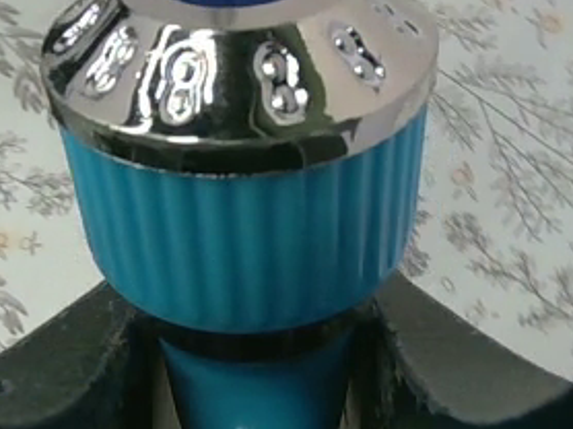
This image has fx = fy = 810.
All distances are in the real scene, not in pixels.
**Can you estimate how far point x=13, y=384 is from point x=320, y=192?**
3.5 cm.

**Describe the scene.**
A blue, ribbed object with a shiny silver top fills much of the view, with dark gripper parts on either side of its lower end. Behind it is a pale surface printed with grey branches and small orange details.

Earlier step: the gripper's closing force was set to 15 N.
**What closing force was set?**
15 N

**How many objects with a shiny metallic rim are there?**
There is one object with a shiny metallic rim.

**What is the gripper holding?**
A blue object with a shiny top

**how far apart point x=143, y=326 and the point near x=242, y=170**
3.8 cm.

